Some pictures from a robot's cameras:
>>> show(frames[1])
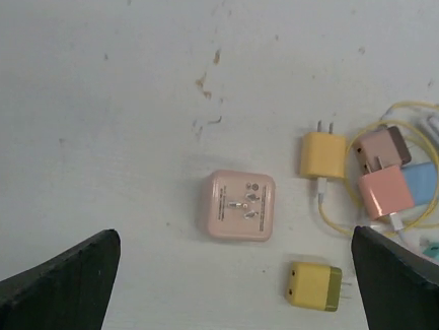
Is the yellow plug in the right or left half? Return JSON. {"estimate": "right"}
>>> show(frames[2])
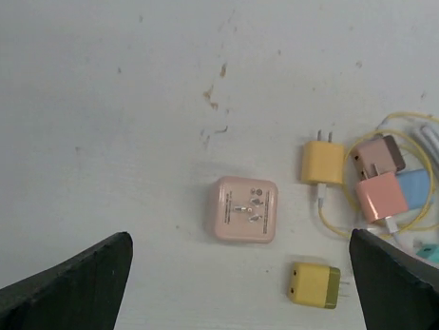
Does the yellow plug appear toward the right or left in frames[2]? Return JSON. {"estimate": "right"}
